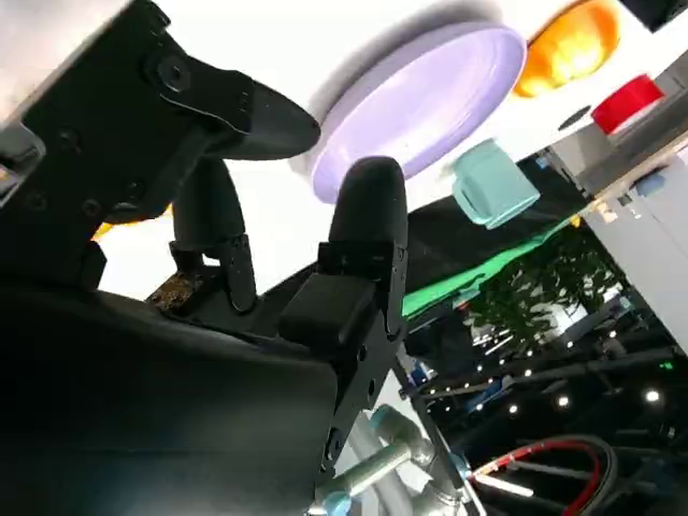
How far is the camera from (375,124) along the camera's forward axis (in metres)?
0.337

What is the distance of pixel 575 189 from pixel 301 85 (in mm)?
1142

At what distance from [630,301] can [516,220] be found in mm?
3828

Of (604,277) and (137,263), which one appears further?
(604,277)

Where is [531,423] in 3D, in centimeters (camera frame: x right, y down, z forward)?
(205.3, 176.9, 459.4)

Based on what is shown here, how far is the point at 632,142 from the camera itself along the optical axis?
6.097ft

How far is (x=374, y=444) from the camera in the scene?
1452 millimetres

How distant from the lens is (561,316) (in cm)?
399.1

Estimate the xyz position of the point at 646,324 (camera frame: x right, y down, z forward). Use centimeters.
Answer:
(290.8, 59.7, 401.5)

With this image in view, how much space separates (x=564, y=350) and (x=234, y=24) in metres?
4.967

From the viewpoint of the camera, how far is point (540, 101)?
513mm

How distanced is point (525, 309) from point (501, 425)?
5.075 feet

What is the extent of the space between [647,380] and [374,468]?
403.9 centimetres

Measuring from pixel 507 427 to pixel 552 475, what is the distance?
0.746 m

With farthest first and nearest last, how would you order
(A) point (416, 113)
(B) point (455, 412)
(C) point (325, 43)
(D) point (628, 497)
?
(B) point (455, 412)
(D) point (628, 497)
(A) point (416, 113)
(C) point (325, 43)

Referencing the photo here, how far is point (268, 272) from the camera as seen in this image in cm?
54.5

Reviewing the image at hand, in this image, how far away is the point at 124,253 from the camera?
315mm

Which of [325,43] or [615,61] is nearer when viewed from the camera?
[325,43]

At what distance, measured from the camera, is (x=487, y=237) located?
3.453ft

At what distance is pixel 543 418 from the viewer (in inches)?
178.29

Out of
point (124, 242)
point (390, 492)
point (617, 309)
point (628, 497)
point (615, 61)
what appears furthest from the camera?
point (617, 309)

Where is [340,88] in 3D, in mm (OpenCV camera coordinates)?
(-3, -114, 274)

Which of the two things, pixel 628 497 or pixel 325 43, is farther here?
pixel 628 497
